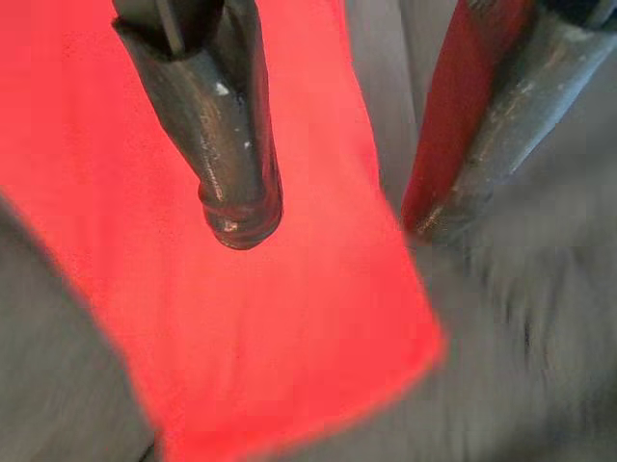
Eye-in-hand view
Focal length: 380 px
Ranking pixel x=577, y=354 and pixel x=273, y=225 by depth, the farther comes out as pixel x=577, y=354.
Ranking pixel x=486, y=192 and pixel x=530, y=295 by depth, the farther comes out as pixel x=530, y=295.
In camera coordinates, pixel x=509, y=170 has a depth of 7 centimeters.
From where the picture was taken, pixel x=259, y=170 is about 7 centimeters away.
